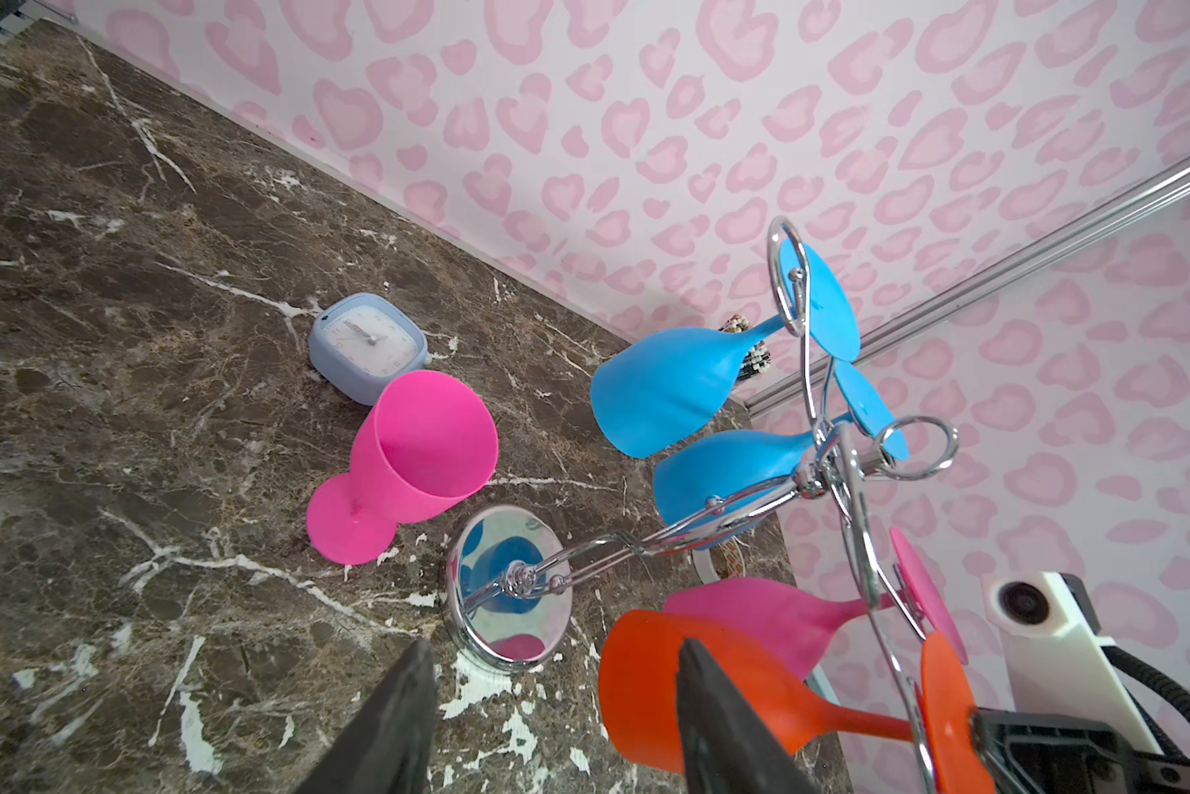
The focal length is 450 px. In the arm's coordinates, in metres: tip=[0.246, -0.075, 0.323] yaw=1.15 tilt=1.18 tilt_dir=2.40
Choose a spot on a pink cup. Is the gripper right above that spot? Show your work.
Pink cup: at (423, 458)
Going straight down, the gripper lands at: (254, 723)
Offset right in the image ≈ 0.043 m
Offset up in the image ≈ 0.151 m
Image right, in the arm's axes = (cos(yaw), sin(yaw)) = (cos(1.15), sin(1.15)) = (0.408, 0.913)
Image up, in the arm's axes = (-sin(yaw), cos(yaw)) = (-0.913, 0.408)
Move = offset right * image right + offset up * image up = 0.043 * (0.408, 0.913) + 0.151 * (-0.913, 0.408) = (-0.120, 0.101) m
Target = tip + move = (0.246, -0.075) + (-0.120, 0.101) = (0.126, 0.026) m
Distance to move = sqrt((-0.120)^2 + 0.101^2) = 0.157 m
Lined up (within 0.02 m)? 0.157 >= 0.02, so no
